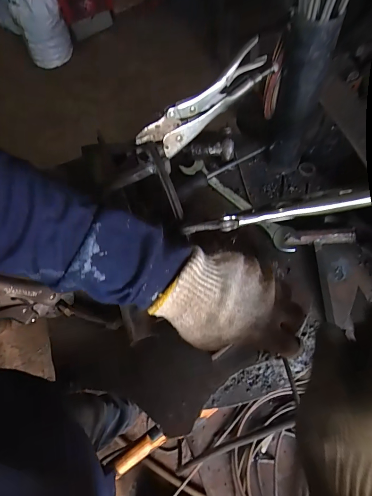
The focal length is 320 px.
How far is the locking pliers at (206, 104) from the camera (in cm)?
36.4
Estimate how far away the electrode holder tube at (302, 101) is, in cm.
42.0
